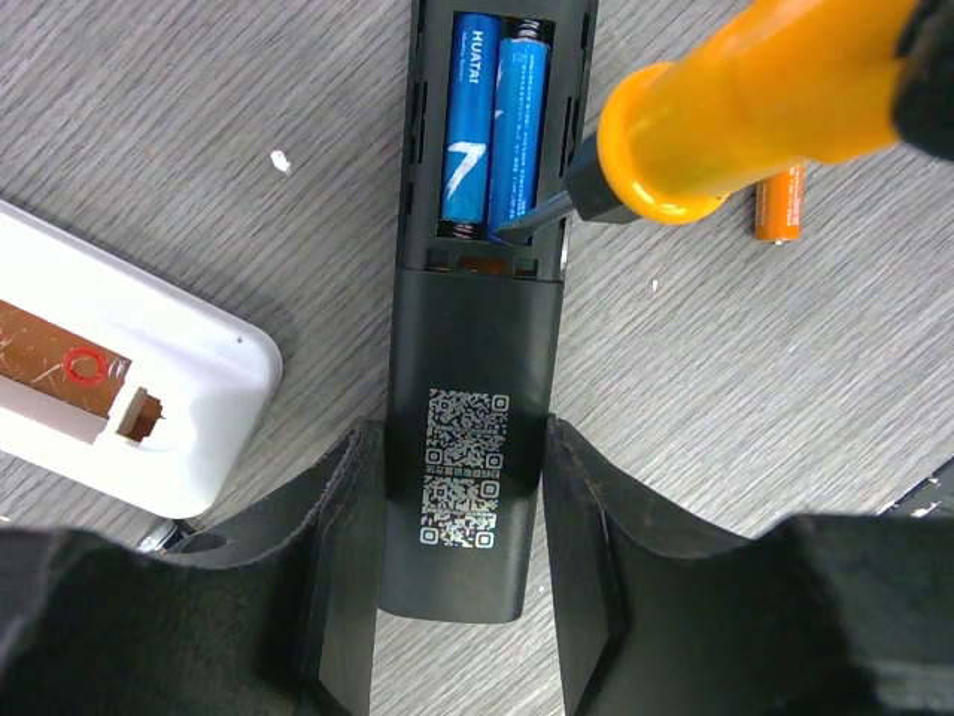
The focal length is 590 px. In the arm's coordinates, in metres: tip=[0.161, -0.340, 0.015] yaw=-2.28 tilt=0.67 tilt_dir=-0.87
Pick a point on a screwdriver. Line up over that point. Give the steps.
Screwdriver: at (793, 85)
Going straight down, the gripper lands at: (465, 433)
Offset right in the image ≈ 0.015 m
Offset up in the image ≈ 0.061 m
Image right, in the arm's axes = (cos(yaw), sin(yaw)) = (cos(-2.28), sin(-2.28)) = (-0.651, -0.759)
Image up, in the arm's axes = (-sin(yaw), cos(yaw)) = (0.759, -0.651)
Move = offset right × image right + offset up × image up = 0.015 × (-0.651, -0.759) + 0.061 × (0.759, -0.651) = (0.037, -0.051) m
Goal = tip + move = (0.161, -0.340) + (0.037, -0.051) = (0.198, -0.391) m
Distance to move = √(0.037² + (-0.051)²) = 0.063 m
Lined up already (within 0.02 m)? 0.063 ≥ 0.02, so no
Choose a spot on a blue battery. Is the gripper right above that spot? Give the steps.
Blue battery: at (474, 30)
Going straight down, the gripper lands at: (465, 433)
Offset right in the image ≈ 0.001 m
Offset up in the image ≈ 0.091 m
Image right, in the arm's axes = (cos(yaw), sin(yaw)) = (cos(-2.28), sin(-2.28)) = (-0.651, -0.759)
Image up, in the arm's axes = (-sin(yaw), cos(yaw)) = (0.759, -0.651)
Move = offset right × image right + offset up × image up = 0.001 × (-0.651, -0.759) + 0.091 × (0.759, -0.651) = (0.068, -0.060) m
Goal = tip + move = (0.161, -0.340) + (0.068, -0.060) = (0.229, -0.400) m
Distance to move = √(0.068² + (-0.060)²) = 0.091 m
Lined up (within 0.02 m)? 0.091 ≥ 0.02, so no
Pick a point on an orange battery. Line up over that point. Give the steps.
Orange battery: at (777, 193)
Going straight down, the gripper lands at: (465, 433)
Offset right in the image ≈ 0.077 m
Offset up in the image ≈ 0.059 m
Image right, in the arm's axes = (cos(yaw), sin(yaw)) = (cos(-2.28), sin(-2.28)) = (-0.651, -0.759)
Image up, in the arm's axes = (-sin(yaw), cos(yaw)) = (0.759, -0.651)
Move = offset right × image right + offset up × image up = 0.077 × (-0.651, -0.759) + 0.059 × (0.759, -0.651) = (-0.005, -0.097) m
Goal = tip + move = (0.161, -0.340) + (-0.005, -0.097) = (0.156, -0.437) m
Distance to move = √((-0.005)² + (-0.097)²) = 0.097 m
Lined up already (within 0.02 m)? 0.097 ≥ 0.02, so no
